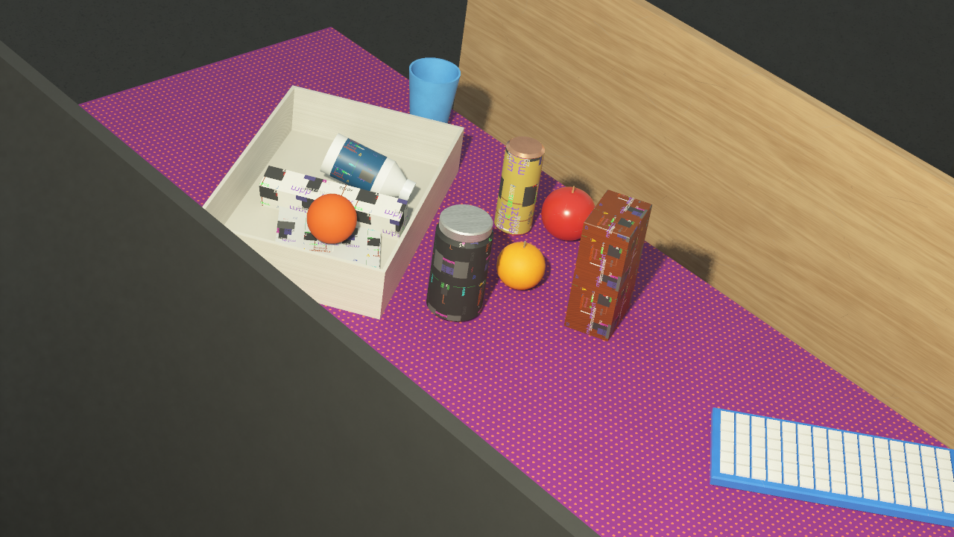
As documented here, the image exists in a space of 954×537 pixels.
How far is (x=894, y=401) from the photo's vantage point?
8.626 ft

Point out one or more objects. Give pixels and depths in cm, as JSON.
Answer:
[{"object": "box", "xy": [607, 265], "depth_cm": 218.8}]

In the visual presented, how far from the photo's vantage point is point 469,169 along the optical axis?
8.336 feet

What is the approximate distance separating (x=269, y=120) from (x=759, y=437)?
82.5 cm

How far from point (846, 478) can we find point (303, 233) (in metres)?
0.781

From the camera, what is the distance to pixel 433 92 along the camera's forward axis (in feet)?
8.317

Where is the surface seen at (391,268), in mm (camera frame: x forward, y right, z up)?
(2220, -109, 0)

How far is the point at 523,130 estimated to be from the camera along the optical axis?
3061 mm

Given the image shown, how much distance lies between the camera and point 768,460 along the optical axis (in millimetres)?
2074

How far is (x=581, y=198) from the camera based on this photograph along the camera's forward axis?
2391 mm

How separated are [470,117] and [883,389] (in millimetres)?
934

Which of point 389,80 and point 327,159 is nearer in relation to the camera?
point 327,159

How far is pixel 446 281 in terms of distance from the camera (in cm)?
220.4

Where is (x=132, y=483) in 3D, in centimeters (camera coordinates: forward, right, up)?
(224.9, -44.5, -27.8)

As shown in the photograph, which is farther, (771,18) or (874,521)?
(771,18)

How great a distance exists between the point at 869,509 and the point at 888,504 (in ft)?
0.074

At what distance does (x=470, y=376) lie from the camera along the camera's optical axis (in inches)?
85.03

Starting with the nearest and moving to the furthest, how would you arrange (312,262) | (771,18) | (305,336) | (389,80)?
1. (305,336)
2. (312,262)
3. (389,80)
4. (771,18)
